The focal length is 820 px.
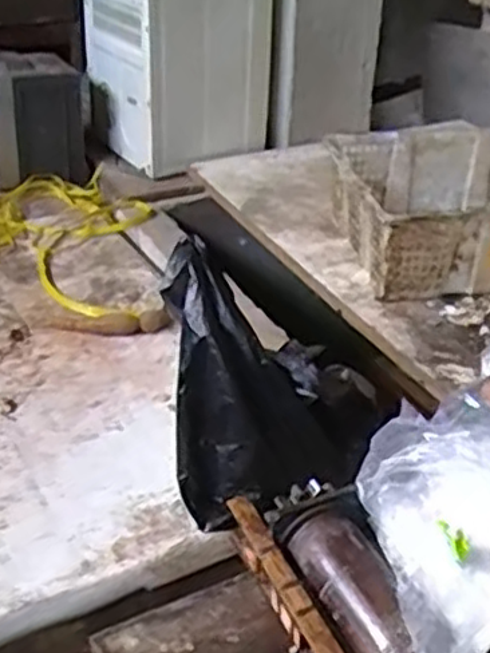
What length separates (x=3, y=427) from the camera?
43.00 inches

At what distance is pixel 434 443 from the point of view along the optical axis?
59.9 cm

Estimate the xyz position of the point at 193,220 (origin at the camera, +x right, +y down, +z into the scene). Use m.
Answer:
(-0.102, -0.210, 1.616)

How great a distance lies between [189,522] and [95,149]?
1196 mm

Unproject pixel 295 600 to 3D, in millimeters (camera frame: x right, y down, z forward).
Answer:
(35, 189, 577)

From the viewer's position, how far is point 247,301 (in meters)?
1.309

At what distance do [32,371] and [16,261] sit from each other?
32.7 cm

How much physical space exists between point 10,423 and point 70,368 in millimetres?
146

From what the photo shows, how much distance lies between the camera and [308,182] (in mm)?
1744

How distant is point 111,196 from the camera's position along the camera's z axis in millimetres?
1666

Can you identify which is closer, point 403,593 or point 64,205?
point 403,593

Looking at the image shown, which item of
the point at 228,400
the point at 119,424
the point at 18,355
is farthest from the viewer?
the point at 18,355

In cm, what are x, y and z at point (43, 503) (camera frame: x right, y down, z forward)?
(-23.9, 21.0, 98.1)

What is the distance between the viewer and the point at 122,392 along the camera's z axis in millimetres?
1176

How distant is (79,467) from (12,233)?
675 mm

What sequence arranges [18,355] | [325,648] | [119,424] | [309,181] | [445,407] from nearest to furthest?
[325,648], [445,407], [119,424], [18,355], [309,181]

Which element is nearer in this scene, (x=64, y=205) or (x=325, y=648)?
(x=325, y=648)

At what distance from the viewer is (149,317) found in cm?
130.4

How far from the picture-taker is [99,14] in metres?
1.717

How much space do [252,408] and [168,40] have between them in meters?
0.936

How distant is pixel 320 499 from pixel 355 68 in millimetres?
1385

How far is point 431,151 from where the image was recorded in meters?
1.537

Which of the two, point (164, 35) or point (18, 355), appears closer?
point (18, 355)
